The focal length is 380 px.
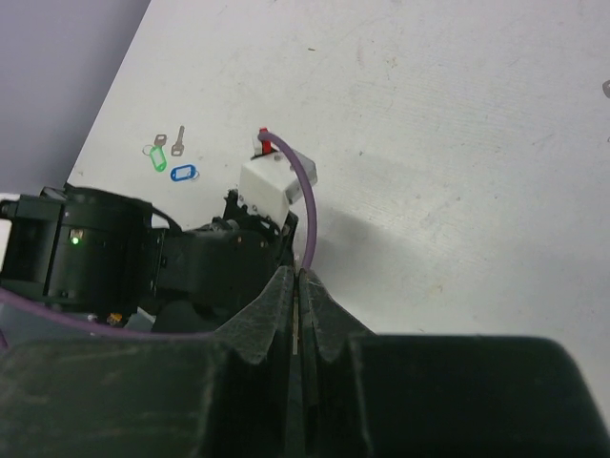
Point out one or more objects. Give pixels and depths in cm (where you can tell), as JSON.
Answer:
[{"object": "keyring", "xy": [296, 320]}, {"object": "green tag", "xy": [154, 156], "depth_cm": 62.6}, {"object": "bare silver key", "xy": [178, 141], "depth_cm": 61.0}, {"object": "blue tag", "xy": [182, 173], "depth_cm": 59.2}]

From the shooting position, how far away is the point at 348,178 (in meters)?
0.48

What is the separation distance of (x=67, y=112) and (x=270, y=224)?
23.66 inches

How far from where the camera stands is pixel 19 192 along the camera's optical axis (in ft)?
2.29

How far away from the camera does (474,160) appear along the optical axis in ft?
1.38

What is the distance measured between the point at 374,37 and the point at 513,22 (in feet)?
0.54

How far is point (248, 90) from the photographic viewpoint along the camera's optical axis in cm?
57.3

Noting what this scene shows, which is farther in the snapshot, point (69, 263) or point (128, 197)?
point (128, 197)

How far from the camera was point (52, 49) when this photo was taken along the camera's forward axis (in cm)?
65.9

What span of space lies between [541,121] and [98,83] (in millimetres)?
769

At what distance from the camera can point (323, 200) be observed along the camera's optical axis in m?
0.48

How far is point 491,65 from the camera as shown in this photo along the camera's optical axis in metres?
0.43

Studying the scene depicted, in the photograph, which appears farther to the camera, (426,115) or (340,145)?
(340,145)

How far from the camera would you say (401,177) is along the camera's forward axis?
0.45 metres

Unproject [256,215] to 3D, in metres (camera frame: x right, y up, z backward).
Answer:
(-0.043, 0.012, -0.354)

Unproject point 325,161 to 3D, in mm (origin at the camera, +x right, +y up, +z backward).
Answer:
(30, 87, -495)

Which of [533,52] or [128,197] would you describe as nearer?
[128,197]

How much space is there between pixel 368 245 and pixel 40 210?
1.075ft
